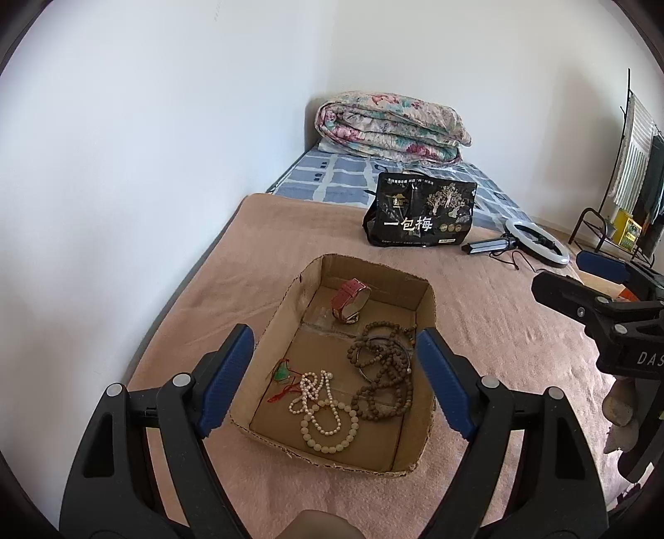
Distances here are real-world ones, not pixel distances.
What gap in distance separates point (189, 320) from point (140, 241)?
0.429 ft

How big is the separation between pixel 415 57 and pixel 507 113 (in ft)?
2.355

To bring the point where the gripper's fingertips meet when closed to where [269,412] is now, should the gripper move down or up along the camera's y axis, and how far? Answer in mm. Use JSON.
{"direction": "down", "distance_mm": 124}

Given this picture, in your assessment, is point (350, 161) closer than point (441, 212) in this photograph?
No

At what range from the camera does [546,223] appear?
5.246 feet

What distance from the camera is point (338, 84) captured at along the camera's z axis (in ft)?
4.248

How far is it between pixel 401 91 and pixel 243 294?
1.519 m

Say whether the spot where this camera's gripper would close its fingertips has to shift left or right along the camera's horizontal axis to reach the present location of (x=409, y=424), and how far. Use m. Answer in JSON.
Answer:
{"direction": "right", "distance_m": 0.079}

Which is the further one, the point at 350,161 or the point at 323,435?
the point at 350,161

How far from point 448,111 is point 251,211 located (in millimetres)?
1000

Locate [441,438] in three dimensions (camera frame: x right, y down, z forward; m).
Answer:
(0.122, 0.199, 0.217)

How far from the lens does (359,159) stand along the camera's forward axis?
3.507 feet

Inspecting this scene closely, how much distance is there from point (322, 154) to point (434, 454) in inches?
45.00

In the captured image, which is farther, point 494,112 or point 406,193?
point 494,112

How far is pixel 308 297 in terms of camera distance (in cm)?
35.4

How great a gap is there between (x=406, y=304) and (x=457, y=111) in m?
1.533

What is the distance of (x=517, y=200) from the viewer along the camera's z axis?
61.30 inches

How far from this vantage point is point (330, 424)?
0.226 m

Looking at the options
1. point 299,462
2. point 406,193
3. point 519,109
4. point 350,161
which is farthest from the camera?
point 519,109

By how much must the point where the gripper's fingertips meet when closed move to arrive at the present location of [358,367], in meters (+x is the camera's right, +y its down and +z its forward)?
(0.030, 0.088, 0.149)

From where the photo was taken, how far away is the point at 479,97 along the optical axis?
3.903 ft

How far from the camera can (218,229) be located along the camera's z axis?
48.9 centimetres

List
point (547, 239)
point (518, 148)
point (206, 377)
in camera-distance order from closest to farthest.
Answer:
point (206, 377) → point (547, 239) → point (518, 148)

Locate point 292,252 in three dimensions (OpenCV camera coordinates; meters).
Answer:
(-0.073, -0.016, 0.461)

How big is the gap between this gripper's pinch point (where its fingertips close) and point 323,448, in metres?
0.163

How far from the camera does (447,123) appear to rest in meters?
0.940

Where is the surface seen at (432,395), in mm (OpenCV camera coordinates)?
(94, 126, 204)
